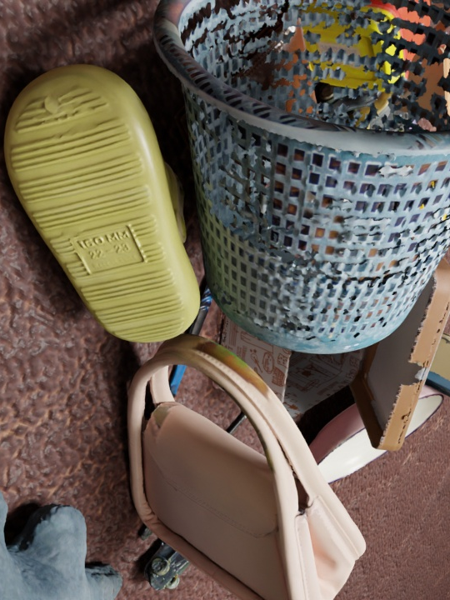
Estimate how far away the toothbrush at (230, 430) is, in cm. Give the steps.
Edge pixels: (244, 413), (140, 538)
Real span across the line of sight ≈ 15.7 cm
Apparent span = √((244 − 140)² + (538 − 413)²) = 163 px
Focal length ≈ 760 px
Depth = focal length × real span ÷ apparent span = 760 × 15.7 ÷ 163 = 73.2 cm
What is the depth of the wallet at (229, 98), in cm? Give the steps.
Edge pixels: (221, 0), (277, 192)
Real span across the line of sight ≈ 15.1 cm
Apparent span = √((277 − 221)² + (192 − 0)²) = 200 px
Depth = focal length × real span ÷ apparent span = 760 × 15.1 ÷ 200 = 57.4 cm
